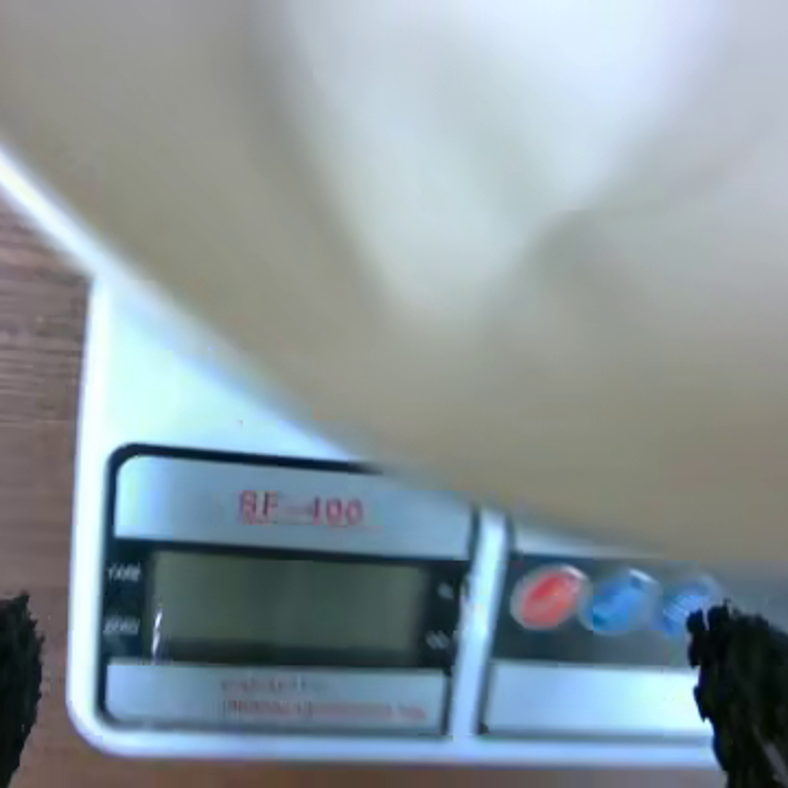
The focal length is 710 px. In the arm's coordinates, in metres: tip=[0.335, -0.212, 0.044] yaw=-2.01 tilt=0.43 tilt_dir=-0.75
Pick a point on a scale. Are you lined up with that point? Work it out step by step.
Scale: pixel (331, 616)
Where the gripper would land: (352, 568)
Gap right in the picture: about -0.004 m
Gap up in the picture: about -0.010 m
Picture right, in the arm's axes = (cos(yaw), sin(yaw)) = (cos(-2.01), sin(-2.01)) = (-0.425, -0.905)
Picture up, in the arm's axes = (-sin(yaw), cos(yaw)) = (0.905, -0.425)
Move = gap right * picture right + gap up * picture up = -0.004 * (-0.425, -0.905) + (-0.010) * (0.905, -0.425) = (-0.007, 0.008) m
Goal = tip + move = (0.335, -0.212) + (-0.007, 0.008) = (0.328, -0.204) m
Length of the move = sqrt((-0.007)^2 + 0.008^2) = 0.011 m
Lined up (within 0.02 m)? 0.011 < 0.02, so yes
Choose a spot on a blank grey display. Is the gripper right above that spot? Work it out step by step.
Blank grey display: pixel (224, 598)
Where the gripper would land: (352, 568)
Gap right in the picture: about -0.024 m
Gap up in the picture: about -0.006 m
Picture right, in the arm's axes = (cos(yaw), sin(yaw)) = (cos(-2.01), sin(-2.01)) = (-0.425, -0.905)
Picture up, in the arm's axes = (-sin(yaw), cos(yaw)) = (0.905, -0.425)
Move = gap right * picture right + gap up * picture up = -0.024 * (-0.425, -0.905) + (-0.006) * (0.905, -0.425) = (0.005, 0.024) m
Goal = tip + move = (0.335, -0.212) + (0.005, 0.024) = (0.340, -0.188) m
Length of the move = sqrt(0.005^2 + 0.024^2) = 0.025 m
Lined up (within 0.02 m)? 0.025 >= 0.02, so no
